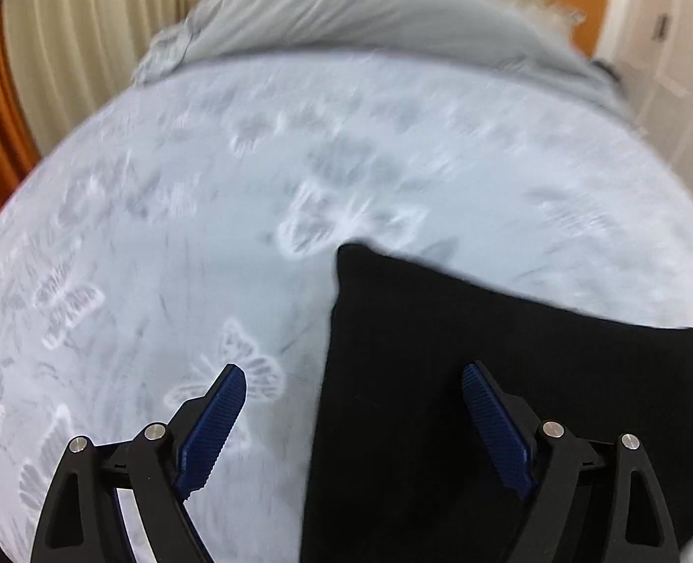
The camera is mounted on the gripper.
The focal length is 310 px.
Prompt: Which has more distance from the camera: the spot at (520, 407) or the spot at (303, 363)? Return JSON.
Response: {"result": "spot at (303, 363)"}

Prompt: Tell me how far into the scene the spot at (255, 287) sits, measured from the camera. Report lengths in mm. Return JSON.
Response: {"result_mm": 199}

Prompt: i need the depth for the spot at (197, 233)
Report lengths in mm. Return JSON.
Response: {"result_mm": 227}

Prompt: The spot at (518, 96) farther than the spot at (232, 337) by in mm? Return JSON.
Response: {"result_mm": 352}

Prompt: Estimate the camera's range to the spot at (170, 347). Report lengths in mm. Return JSON.
Response: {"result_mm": 169}

Prompt: Roughly how far is the spot at (518, 96) from the spot at (197, 233) in the actual scene in mm? Return JSON.
Response: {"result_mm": 710}

Prompt: How far do you reckon the spot at (255, 287) is from the spot at (520, 407) in mm? Return JSON.
Response: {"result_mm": 170}

